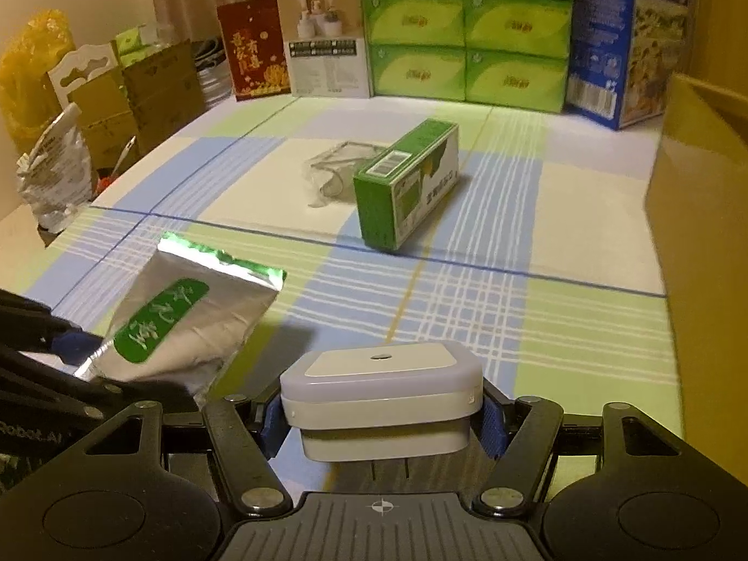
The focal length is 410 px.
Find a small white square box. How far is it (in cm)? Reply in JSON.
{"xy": [390, 401], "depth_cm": 10.5}
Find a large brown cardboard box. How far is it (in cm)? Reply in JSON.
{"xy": [147, 100], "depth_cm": 96.2}
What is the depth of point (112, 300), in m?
0.278
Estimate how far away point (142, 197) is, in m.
0.394
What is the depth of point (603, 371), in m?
0.202
